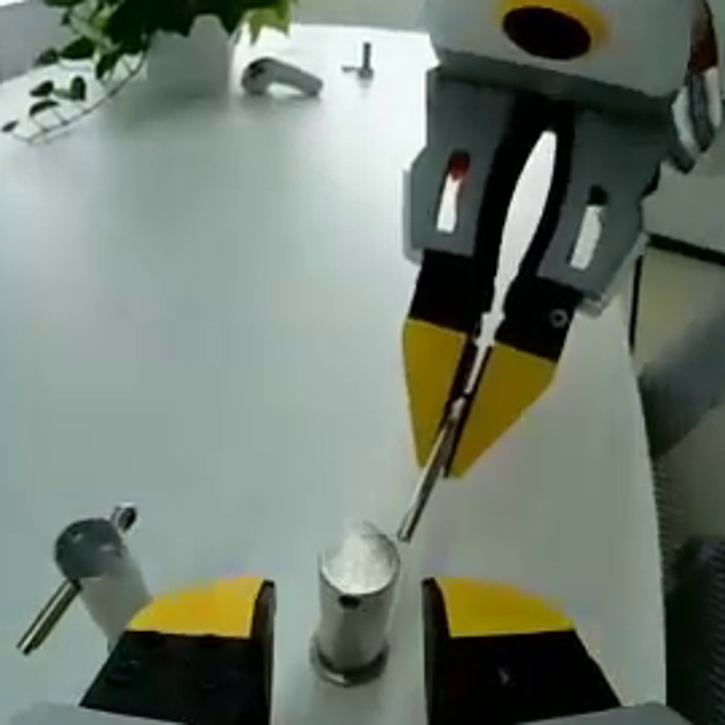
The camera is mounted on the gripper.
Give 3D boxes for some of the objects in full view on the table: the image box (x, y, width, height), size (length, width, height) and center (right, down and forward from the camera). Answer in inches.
1. silver metal cylinder: [311, 521, 89, 164]; [0.8, 0.8, 2.6]; [-0.1, 3.0, 6.0] in

